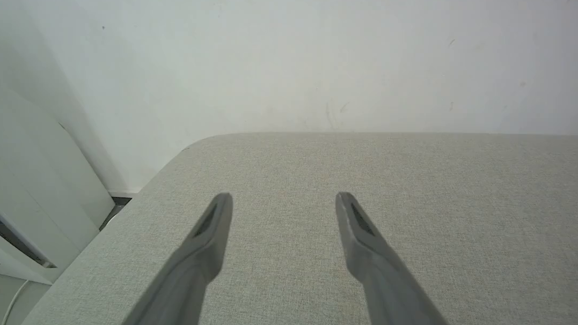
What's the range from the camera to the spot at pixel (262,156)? 0.432 m
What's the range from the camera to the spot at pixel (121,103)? 0.744 m
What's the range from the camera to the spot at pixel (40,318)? 0.246 m
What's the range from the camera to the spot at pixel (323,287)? 0.226 m
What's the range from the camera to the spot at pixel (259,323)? 0.212 m
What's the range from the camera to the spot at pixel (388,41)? 0.510 m
